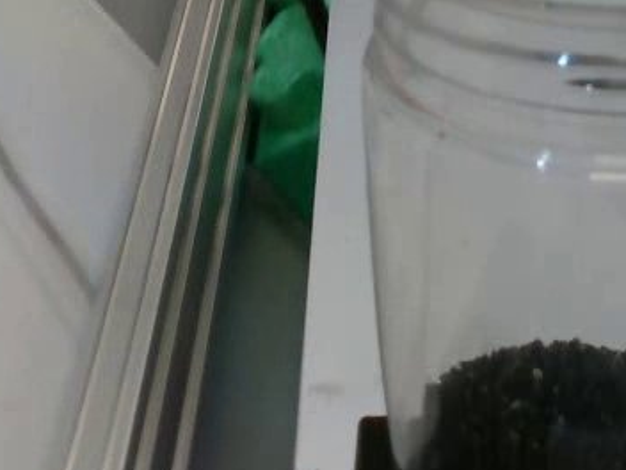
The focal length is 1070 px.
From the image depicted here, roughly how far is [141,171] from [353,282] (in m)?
0.30

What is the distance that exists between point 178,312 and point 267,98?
0.25 metres

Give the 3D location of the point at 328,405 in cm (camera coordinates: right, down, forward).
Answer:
(0.7, 8.0, 50.5)

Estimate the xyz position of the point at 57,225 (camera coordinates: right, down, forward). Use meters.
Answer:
(-0.173, -0.006, 0.738)

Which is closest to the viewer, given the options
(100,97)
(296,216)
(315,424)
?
(315,424)

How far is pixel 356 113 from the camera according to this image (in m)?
0.65

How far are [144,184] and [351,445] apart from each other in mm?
356

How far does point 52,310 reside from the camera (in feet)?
2.30

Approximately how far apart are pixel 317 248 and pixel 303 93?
0.29 metres

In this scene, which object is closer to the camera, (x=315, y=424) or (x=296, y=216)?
(x=315, y=424)

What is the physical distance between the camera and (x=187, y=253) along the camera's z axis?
0.72 m

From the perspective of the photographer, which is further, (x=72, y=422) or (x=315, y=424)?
(x=72, y=422)

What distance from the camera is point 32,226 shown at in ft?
2.35

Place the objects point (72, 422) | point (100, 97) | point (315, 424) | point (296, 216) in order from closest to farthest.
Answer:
point (315, 424), point (72, 422), point (100, 97), point (296, 216)

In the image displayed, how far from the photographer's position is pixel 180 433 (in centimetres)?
63.7

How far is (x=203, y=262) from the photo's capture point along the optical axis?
738 millimetres

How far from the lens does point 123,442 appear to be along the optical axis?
0.59 meters

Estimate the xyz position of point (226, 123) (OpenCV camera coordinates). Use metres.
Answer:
(-0.067, -0.087, 0.846)

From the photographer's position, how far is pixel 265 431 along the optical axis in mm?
842

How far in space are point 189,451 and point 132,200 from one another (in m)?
0.22

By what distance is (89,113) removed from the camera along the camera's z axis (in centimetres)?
82.1

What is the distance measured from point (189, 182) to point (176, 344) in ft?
0.48
